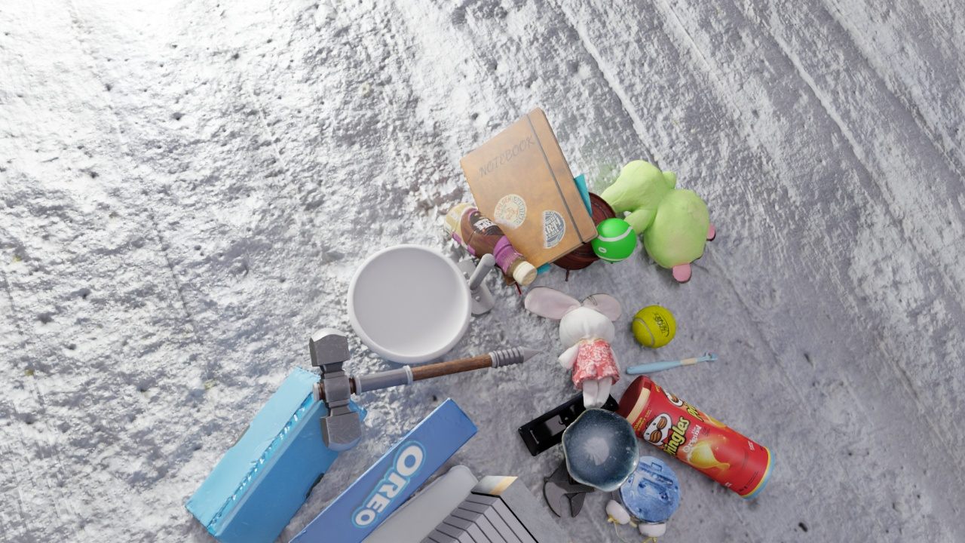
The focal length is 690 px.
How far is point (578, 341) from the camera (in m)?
0.972
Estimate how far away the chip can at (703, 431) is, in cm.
100.0
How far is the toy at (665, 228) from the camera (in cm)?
112.5
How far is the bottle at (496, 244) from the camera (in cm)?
104.1
